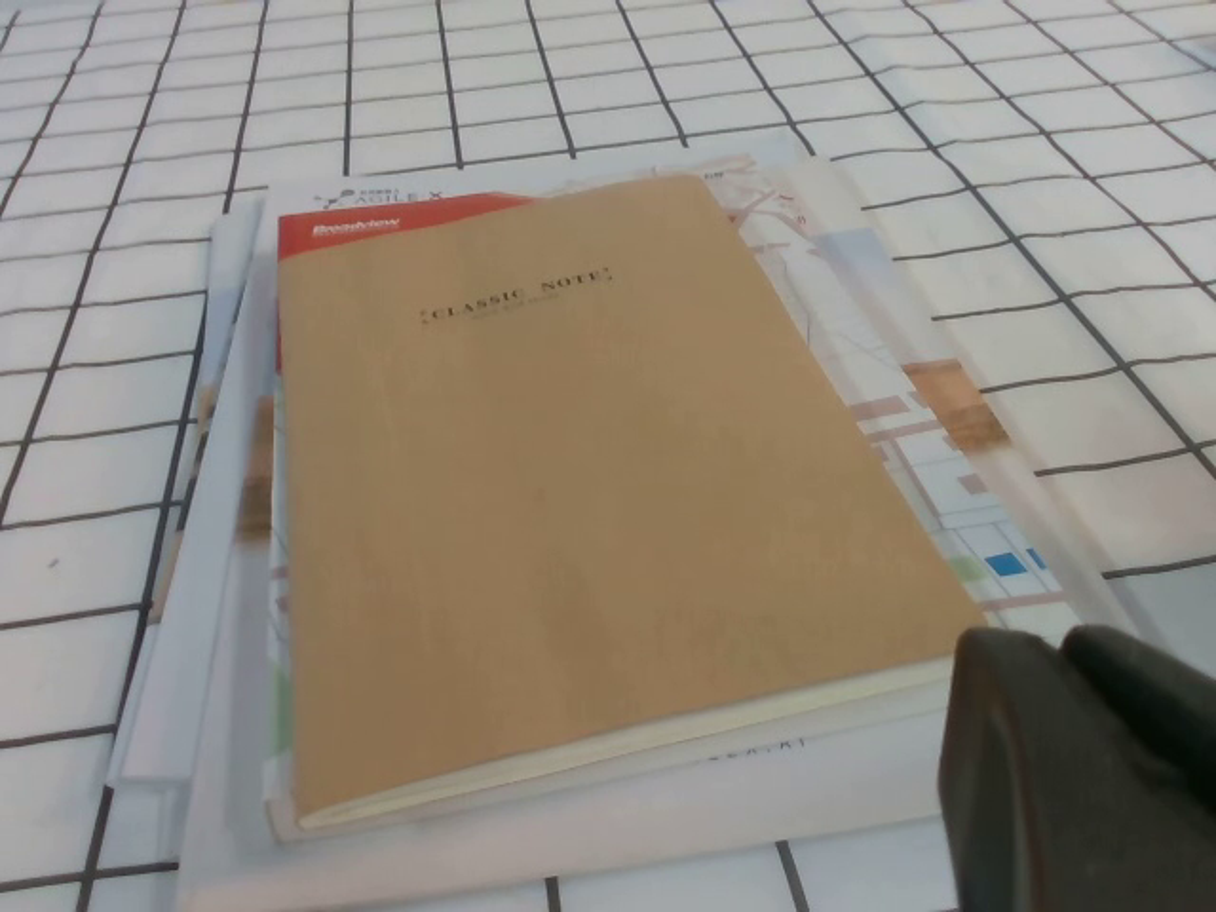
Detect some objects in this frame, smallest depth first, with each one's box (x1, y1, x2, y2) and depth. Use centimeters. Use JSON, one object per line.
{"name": "brown notebook", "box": [279, 177, 980, 828], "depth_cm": 27.4}
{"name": "white paper sheet", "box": [106, 201, 260, 787], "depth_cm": 44.6}

